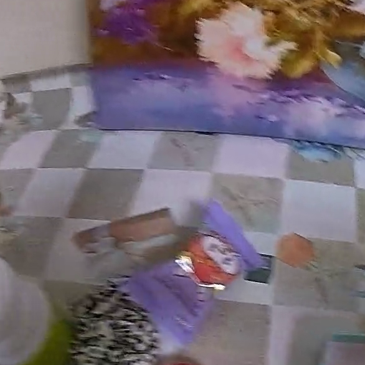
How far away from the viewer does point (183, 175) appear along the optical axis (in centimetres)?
36.2

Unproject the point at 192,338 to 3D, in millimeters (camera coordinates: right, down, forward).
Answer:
(5, 110, 257)

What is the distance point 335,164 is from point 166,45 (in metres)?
0.200

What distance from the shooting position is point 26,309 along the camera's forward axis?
0.208 metres

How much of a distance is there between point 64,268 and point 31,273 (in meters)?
0.034

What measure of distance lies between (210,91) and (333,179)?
14.5 centimetres

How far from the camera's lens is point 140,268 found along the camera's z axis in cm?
30.3

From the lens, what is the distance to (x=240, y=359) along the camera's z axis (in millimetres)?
242

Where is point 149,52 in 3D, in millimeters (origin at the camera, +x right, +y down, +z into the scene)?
(-38, -128, 363)

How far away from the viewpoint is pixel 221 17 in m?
0.328

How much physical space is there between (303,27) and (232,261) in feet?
0.697

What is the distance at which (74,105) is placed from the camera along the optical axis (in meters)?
0.463

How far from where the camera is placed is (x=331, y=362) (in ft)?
0.734

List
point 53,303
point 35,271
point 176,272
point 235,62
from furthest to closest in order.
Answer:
point 235,62, point 35,271, point 53,303, point 176,272

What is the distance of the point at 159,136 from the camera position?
0.404m

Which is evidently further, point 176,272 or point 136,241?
point 136,241

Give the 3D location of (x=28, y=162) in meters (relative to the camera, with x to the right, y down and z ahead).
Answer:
(-0.179, -0.031, 0.418)

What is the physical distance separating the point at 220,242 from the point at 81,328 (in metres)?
0.116

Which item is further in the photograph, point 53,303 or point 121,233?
point 121,233

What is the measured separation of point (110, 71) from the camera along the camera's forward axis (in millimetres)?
384

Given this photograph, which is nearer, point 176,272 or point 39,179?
point 176,272

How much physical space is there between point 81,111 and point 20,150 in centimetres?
8.6

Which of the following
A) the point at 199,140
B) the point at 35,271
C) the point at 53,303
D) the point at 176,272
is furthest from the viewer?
the point at 199,140
